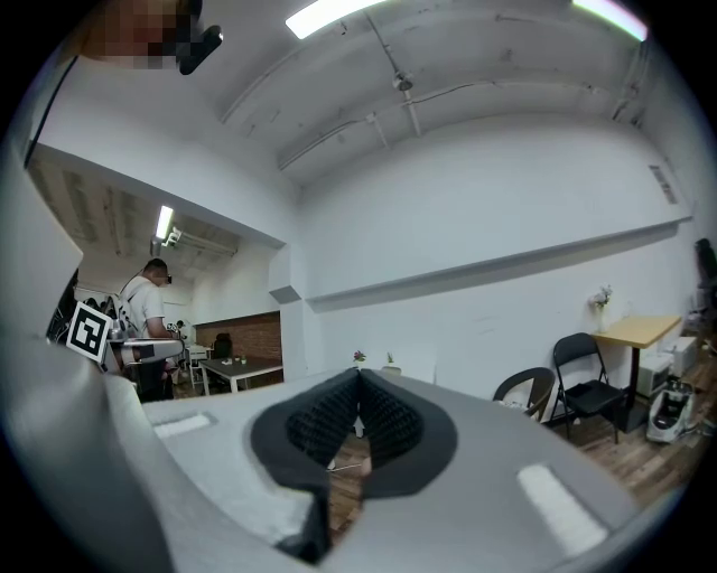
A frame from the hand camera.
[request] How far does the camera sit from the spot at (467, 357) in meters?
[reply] The spot at (467, 357) is at a depth of 1.18 m.
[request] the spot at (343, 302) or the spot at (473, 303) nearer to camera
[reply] Of the spot at (343, 302) and the spot at (473, 303), the lower depth value goes to the spot at (473, 303).
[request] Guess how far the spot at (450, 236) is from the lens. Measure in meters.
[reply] As far as I can tell, the spot at (450, 236) is 1.25 m from the camera.
